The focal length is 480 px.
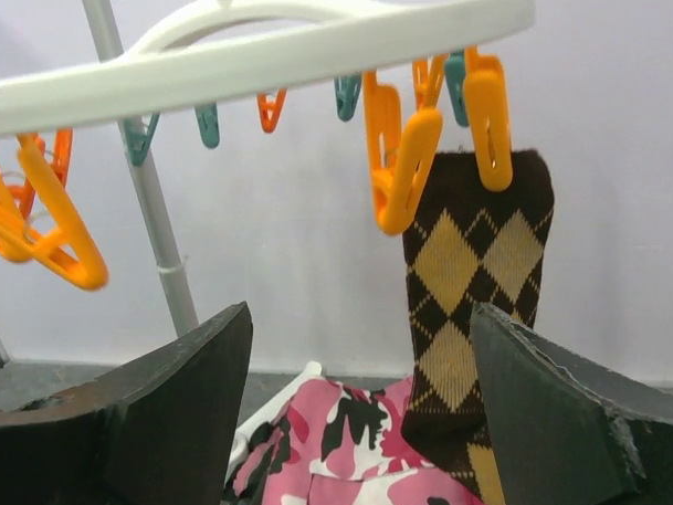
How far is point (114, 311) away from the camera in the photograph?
82.5 cm

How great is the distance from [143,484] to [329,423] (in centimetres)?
48.9

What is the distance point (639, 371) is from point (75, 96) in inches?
26.80

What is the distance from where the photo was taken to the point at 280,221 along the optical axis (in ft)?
2.198

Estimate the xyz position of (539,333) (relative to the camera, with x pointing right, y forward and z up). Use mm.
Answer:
(270, 616, -107)

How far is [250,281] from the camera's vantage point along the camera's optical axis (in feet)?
2.366

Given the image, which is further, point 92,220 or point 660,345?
point 92,220

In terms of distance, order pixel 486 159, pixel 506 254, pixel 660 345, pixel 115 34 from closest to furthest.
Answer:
1. pixel 486 159
2. pixel 506 254
3. pixel 115 34
4. pixel 660 345

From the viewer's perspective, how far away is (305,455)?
19.60 inches

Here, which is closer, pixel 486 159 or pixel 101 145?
pixel 486 159

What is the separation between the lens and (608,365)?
60.3cm

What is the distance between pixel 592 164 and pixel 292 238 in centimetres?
39.1

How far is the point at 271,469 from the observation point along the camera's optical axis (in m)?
0.486

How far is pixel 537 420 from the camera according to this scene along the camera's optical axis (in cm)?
8.8

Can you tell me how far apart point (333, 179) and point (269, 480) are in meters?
0.359

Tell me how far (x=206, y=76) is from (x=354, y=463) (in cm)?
44.9

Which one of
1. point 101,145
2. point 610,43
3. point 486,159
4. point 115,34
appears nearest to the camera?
point 486,159

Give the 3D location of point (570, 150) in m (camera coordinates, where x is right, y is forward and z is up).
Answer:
(0.267, 0.528, 0.116)

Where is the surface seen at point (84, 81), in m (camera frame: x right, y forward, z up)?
(-0.077, 0.151, 0.053)

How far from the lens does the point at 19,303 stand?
2.910ft

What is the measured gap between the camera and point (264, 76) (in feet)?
0.495

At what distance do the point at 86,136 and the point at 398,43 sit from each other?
2.228 feet

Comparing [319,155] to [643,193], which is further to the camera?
[319,155]
